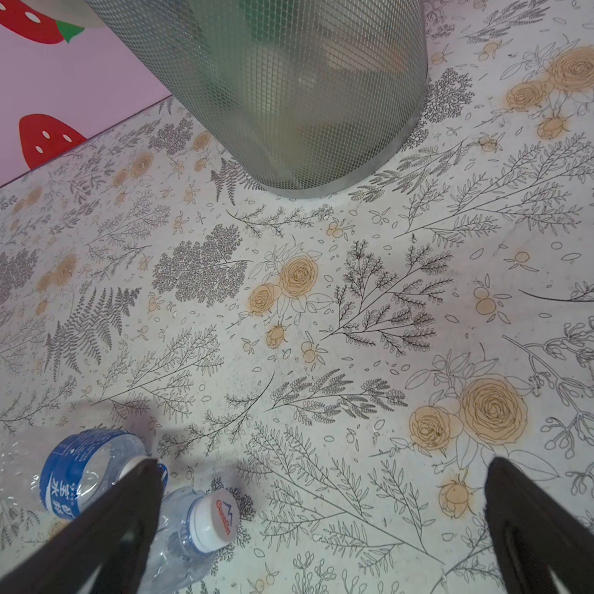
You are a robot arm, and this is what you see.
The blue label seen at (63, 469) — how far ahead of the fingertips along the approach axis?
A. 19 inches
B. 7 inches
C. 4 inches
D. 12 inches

C. 4 inches

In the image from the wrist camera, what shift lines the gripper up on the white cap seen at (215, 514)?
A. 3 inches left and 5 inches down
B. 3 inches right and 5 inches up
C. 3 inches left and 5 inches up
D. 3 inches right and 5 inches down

A. 3 inches left and 5 inches down

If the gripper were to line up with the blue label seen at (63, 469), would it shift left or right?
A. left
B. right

A. left

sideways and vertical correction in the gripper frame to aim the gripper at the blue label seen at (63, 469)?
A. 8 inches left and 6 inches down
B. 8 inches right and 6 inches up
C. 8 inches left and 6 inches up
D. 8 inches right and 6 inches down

A. 8 inches left and 6 inches down

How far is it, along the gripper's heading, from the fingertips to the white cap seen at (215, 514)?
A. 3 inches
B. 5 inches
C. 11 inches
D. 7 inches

A. 3 inches

